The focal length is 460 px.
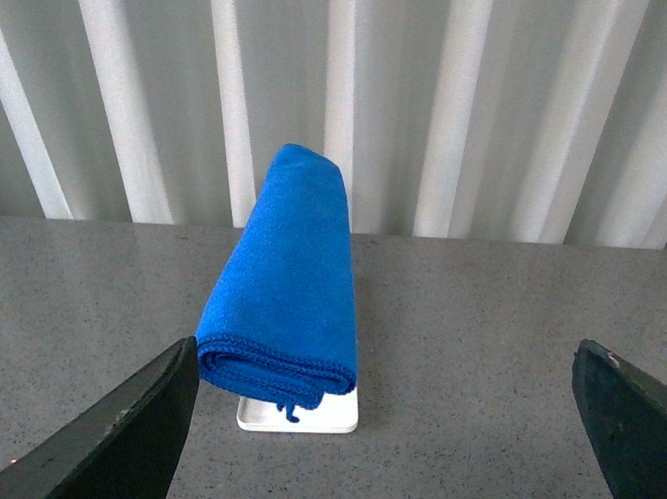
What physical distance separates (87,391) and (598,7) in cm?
70.1

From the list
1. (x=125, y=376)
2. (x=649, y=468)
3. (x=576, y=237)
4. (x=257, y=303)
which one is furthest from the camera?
(x=576, y=237)

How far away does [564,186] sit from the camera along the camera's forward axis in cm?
66.5

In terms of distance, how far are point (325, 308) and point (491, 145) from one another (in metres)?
0.450

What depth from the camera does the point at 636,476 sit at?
80 millimetres

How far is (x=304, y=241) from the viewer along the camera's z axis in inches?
15.09

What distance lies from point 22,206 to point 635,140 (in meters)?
0.951

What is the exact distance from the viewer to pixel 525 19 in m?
0.574

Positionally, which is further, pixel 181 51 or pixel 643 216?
pixel 643 216

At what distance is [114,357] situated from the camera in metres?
0.470

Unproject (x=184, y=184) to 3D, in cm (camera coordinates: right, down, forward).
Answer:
(-23.0, -9.9, 71.6)

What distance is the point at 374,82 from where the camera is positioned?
599mm

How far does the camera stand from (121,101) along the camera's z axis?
2.018 ft

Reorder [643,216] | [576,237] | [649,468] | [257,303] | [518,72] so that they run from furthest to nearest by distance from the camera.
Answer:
[576,237], [643,216], [518,72], [257,303], [649,468]

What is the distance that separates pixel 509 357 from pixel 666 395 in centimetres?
43.7

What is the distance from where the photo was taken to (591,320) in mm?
548

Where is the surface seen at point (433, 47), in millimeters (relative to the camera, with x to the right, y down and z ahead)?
(128, -259, 592)

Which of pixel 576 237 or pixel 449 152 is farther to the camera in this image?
pixel 576 237

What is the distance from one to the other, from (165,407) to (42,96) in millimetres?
696

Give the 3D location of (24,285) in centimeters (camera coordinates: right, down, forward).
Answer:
(-38.6, 4.5, 57.6)

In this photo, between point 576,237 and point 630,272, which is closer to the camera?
point 630,272

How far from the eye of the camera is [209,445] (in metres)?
0.384

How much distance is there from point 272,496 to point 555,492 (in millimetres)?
221
